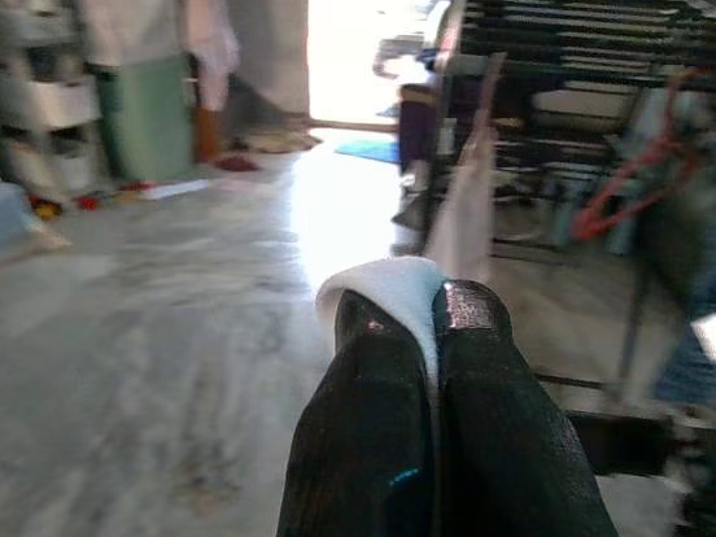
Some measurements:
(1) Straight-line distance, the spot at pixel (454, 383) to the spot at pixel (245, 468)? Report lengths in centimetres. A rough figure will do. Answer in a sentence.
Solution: The segment joining the spot at pixel (454, 383) and the spot at pixel (245, 468) has a length of 114 centimetres.
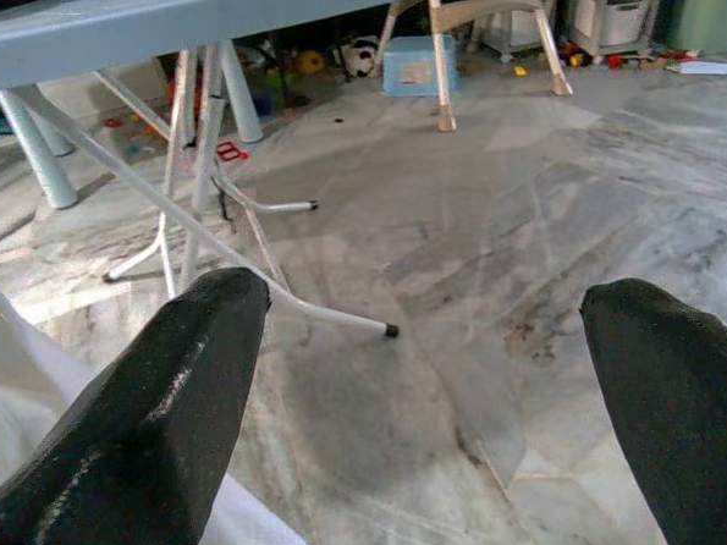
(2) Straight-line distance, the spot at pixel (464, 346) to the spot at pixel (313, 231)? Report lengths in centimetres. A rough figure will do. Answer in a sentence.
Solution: The segment joining the spot at pixel (464, 346) and the spot at pixel (313, 231) has a length of 55 centimetres.
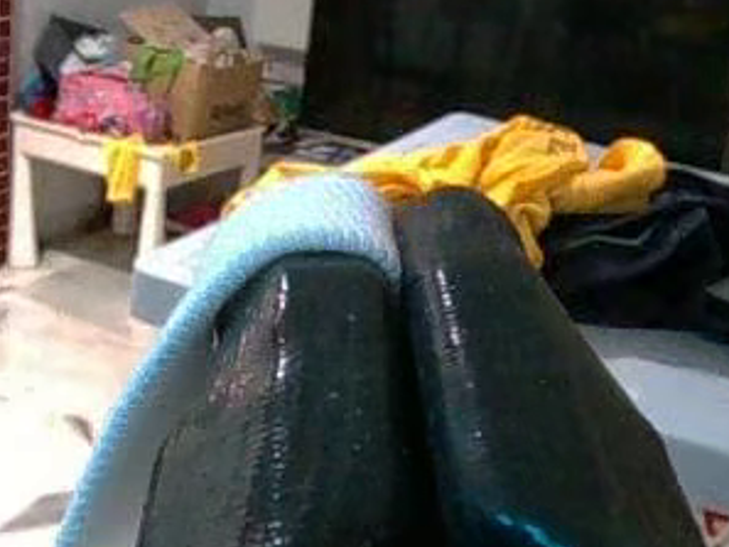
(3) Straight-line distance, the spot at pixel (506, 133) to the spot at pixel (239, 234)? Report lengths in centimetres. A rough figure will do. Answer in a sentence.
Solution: The segment joining the spot at pixel (506, 133) and the spot at pixel (239, 234) has a length of 85 centimetres.
